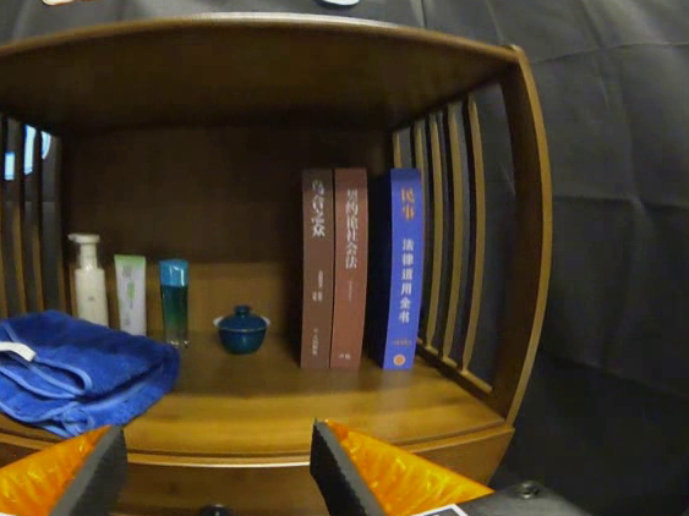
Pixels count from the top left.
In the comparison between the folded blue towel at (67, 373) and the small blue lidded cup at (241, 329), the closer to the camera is the folded blue towel.
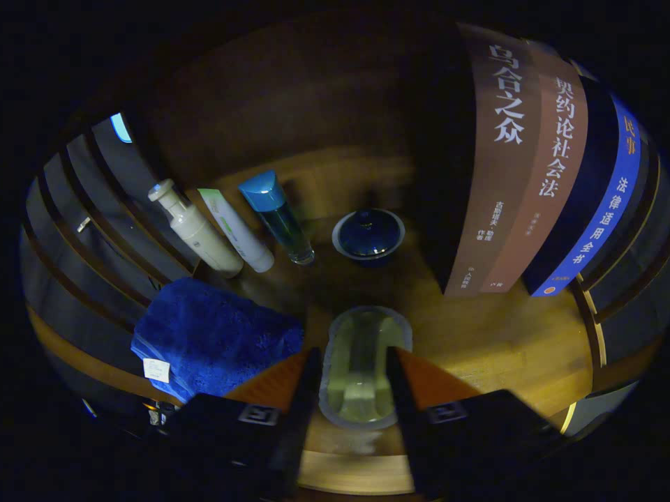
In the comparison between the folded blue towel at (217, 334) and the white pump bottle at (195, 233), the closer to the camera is the folded blue towel.
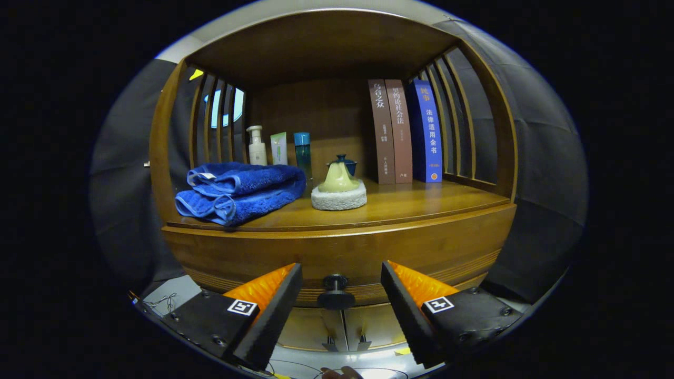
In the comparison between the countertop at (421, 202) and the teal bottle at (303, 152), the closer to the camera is the countertop.
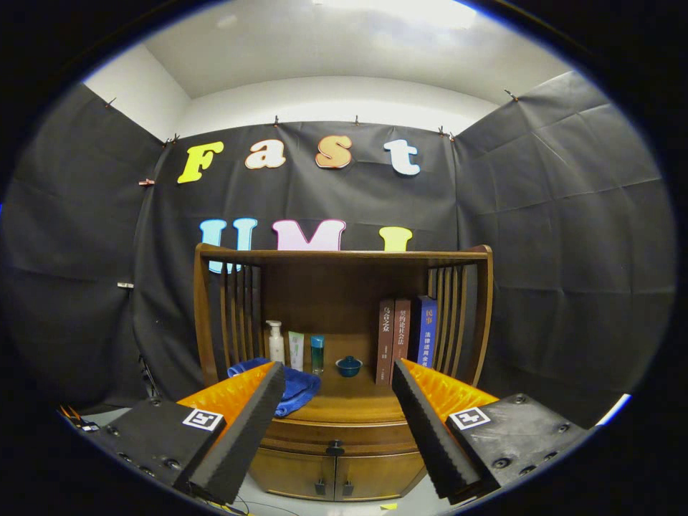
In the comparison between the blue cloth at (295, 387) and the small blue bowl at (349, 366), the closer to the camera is the blue cloth.
